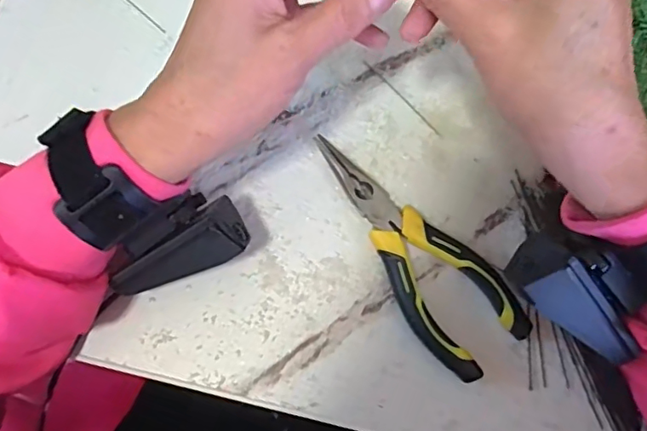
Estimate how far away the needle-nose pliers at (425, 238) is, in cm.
31.2
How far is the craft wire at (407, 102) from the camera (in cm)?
34.6
